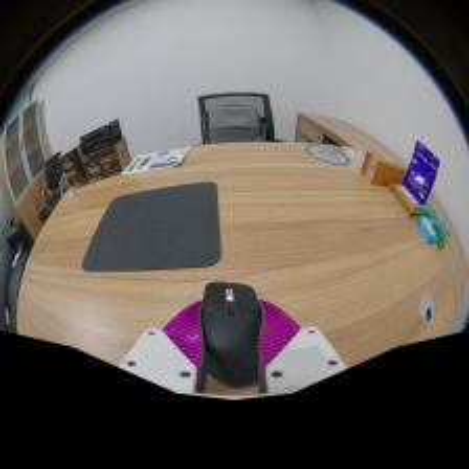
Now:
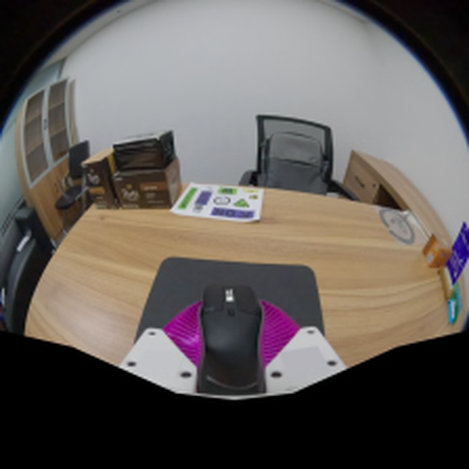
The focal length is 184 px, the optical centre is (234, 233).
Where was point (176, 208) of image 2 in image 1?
[126, 171]
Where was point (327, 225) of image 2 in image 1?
[241, 157]
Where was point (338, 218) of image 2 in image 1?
[253, 153]
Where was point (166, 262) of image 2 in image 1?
[114, 201]
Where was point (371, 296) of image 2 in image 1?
[277, 195]
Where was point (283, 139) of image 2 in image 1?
[220, 110]
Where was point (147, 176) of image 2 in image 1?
[103, 153]
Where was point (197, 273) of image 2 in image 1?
[132, 200]
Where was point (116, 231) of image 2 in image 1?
[84, 196]
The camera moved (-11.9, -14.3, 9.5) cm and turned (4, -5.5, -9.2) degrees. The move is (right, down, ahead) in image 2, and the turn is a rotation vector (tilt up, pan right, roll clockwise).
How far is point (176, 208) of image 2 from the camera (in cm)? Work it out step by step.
In image 1: (126, 171)
Lens distortion: too large to triangulate
Estimated depth ≈ 41.0 cm
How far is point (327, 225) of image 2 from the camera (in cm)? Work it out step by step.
In image 1: (241, 157)
Lens distortion: too large to triangulate
Estimated depth ≈ 37.8 cm
